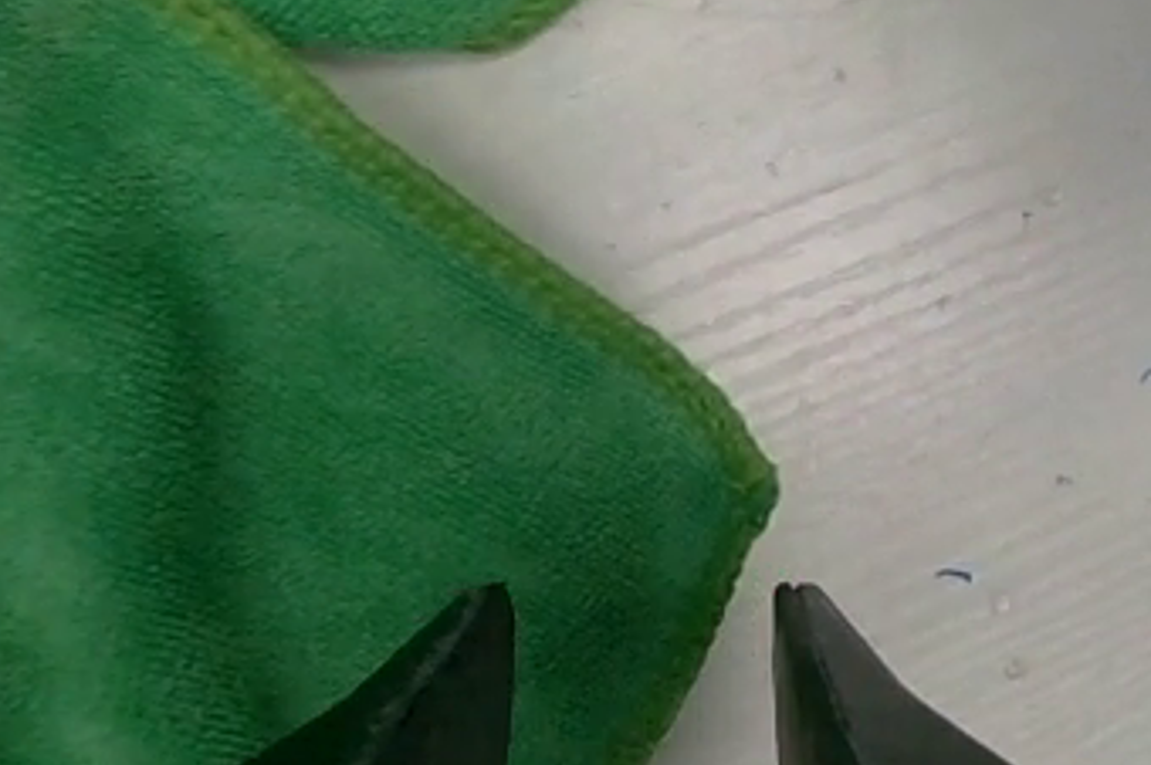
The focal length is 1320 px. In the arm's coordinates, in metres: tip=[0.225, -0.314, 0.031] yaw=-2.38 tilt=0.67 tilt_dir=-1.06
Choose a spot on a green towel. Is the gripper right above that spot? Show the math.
Green towel: at (76, 397)
Where the gripper would land: (625, 560)
Error right in the image ≈ -0.061 m
Error up in the image ≈ 0.023 m
Image right, in the arm's axes = (cos(yaw), sin(yaw)) = (cos(-2.38), sin(-2.38)) = (-0.724, -0.690)
Image up, in the arm's axes = (-sin(yaw), cos(yaw)) = (0.690, -0.724)
Move = error right × image right + error up × image up = -0.061 × (-0.724, -0.690) + 0.023 × (0.690, -0.724) = (0.060, 0.025) m
Goal = tip + move = (0.225, -0.314) + (0.060, 0.025) = (0.285, -0.289) m
Length of the move = √(0.060² + 0.025²) = 0.065 m
Lined up (within 0.02 m)? 0.065 ≥ 0.02, so no
